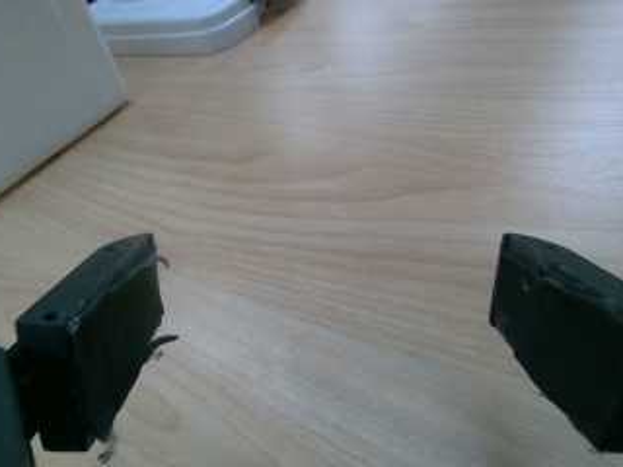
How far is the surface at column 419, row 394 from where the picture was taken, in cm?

11.7 cm

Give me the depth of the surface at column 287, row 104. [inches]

10.0 in

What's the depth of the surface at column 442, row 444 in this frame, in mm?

108 mm

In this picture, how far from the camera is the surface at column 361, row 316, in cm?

13.8 cm

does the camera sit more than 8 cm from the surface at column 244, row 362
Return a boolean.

true

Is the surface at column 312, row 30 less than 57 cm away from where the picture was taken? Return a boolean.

true

